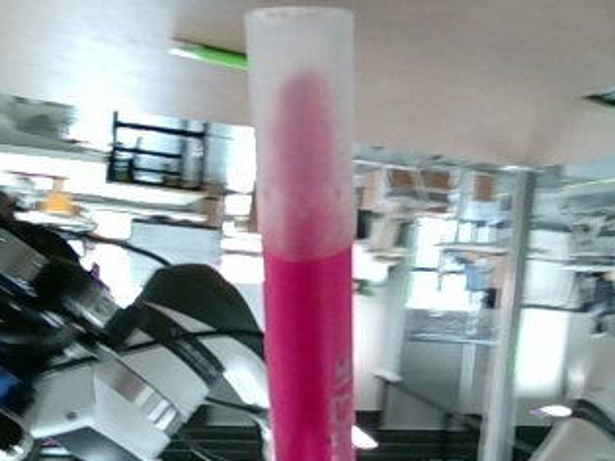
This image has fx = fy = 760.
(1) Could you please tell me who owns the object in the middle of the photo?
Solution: Sorry, the photo can't tell.
(2) For the point at (311,317) and the spot at (514,114), which is farther from the camera?
Solution: The spot at (514,114) is deeper.
(3) Which one is deeper in the image, the spot at (295,331) or the spot at (582,374)?
Solution: It's the spot at (582,374).
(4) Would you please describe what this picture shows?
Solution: A bright pink pen- or marker-like object with a translucent cap is held up close to the camera, with white and black robotic equipment and a blurry, cluttered room behind it.
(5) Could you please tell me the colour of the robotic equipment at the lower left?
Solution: White and black.
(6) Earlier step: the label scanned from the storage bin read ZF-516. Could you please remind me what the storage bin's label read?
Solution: The storage bin's label read ZF-516.
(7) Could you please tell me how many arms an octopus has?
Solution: Eight arms.
